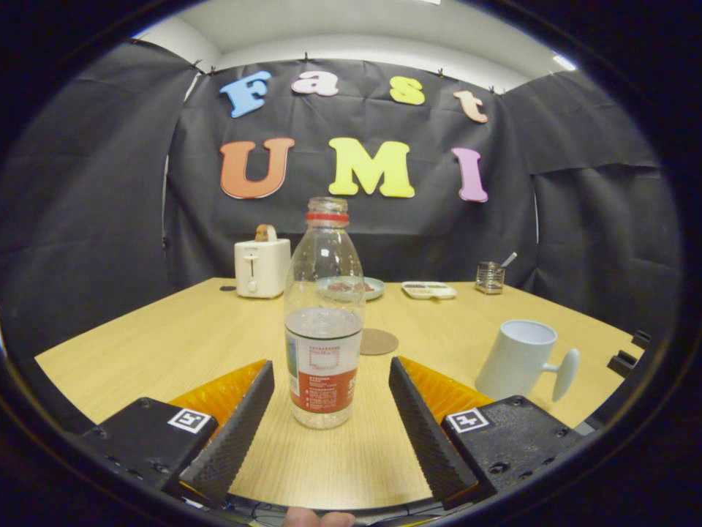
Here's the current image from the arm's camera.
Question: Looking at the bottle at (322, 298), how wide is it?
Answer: about 0.056 metres

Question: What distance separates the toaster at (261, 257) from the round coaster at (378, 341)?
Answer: about 0.373 metres

